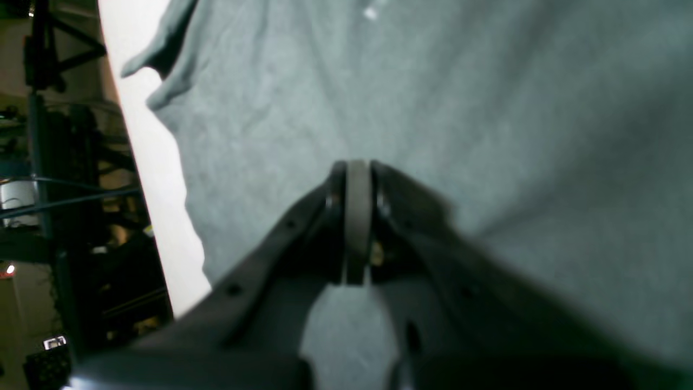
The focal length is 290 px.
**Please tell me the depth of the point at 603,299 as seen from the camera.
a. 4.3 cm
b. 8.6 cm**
b

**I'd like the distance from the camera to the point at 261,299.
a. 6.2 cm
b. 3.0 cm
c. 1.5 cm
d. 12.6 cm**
a

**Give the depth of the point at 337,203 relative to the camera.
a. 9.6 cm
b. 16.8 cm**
a

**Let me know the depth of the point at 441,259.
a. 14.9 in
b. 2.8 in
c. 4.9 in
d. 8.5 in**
b

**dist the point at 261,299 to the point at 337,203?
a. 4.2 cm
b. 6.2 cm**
a

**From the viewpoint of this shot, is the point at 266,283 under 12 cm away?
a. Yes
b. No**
a

